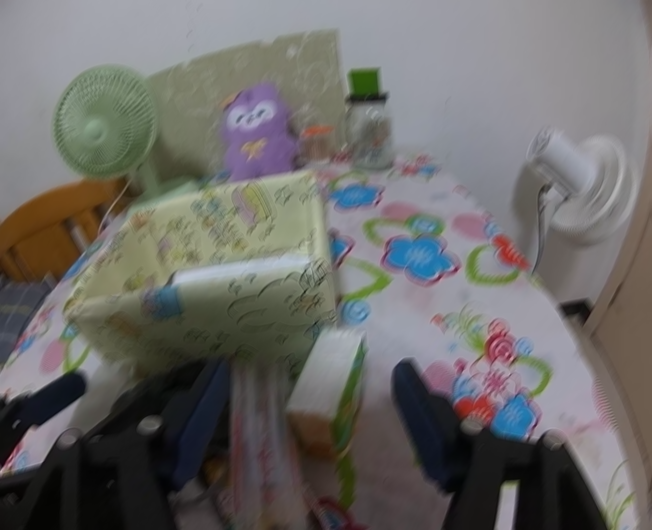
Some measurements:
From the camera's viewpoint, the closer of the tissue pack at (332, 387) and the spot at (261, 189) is the tissue pack at (332, 387).
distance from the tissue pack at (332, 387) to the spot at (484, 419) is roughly five inches
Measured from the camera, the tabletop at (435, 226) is fourteen inches away.
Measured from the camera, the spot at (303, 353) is seven inches away.
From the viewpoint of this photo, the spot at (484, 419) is six inches away.
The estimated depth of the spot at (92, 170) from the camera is sixteen inches.
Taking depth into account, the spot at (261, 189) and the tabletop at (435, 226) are eight inches apart.
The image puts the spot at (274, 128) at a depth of twenty inches.
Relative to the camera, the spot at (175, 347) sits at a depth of seven inches.
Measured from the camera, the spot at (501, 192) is twenty-seven inches away.
